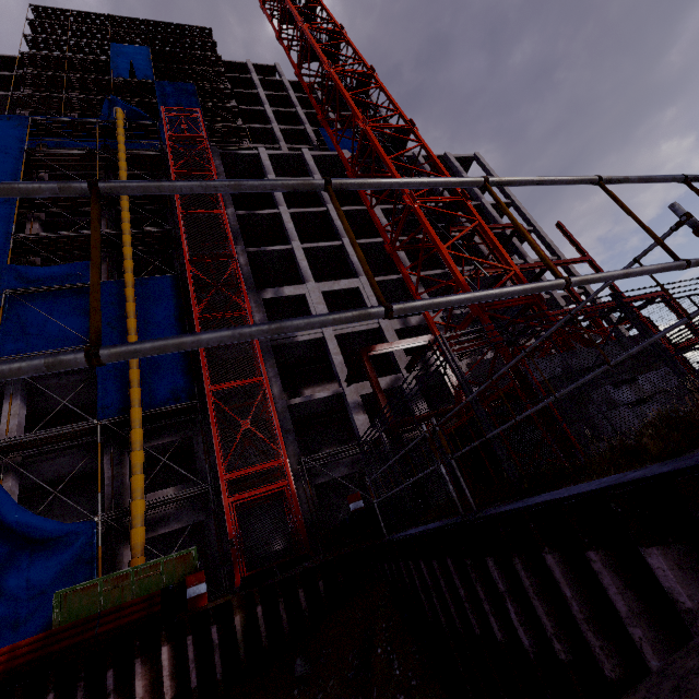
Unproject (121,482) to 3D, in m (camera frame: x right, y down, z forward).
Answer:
(-10.27, 5.99, 15.77)

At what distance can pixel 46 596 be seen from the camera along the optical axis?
11.8 m

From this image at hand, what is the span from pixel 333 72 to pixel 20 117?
2330 centimetres

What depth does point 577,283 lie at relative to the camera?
108 centimetres

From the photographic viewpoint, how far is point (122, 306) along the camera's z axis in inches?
718

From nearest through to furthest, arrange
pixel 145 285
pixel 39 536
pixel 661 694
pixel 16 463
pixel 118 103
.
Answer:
pixel 661 694 < pixel 39 536 < pixel 16 463 < pixel 145 285 < pixel 118 103

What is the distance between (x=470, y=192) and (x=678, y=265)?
39270 millimetres

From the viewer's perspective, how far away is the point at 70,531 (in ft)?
41.9

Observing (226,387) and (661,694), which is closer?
(661,694)

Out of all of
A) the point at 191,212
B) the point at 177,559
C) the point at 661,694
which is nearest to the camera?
the point at 661,694

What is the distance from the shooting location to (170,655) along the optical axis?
7457 millimetres

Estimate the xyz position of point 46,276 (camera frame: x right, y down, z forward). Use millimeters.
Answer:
(-15826, -3793, 18250)

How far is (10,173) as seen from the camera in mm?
21344

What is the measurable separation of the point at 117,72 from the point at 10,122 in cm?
1891

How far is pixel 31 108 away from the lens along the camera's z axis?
1302 inches

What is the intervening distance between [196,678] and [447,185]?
33.7 feet

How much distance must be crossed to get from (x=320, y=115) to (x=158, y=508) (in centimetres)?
2120

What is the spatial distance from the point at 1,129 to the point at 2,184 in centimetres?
3458

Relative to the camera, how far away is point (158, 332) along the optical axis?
1789cm

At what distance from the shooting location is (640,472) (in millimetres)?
2867

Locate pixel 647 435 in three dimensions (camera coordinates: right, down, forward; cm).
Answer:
(326, 94, 383)

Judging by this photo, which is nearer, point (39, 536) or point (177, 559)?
point (177, 559)

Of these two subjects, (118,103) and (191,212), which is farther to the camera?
(118,103)
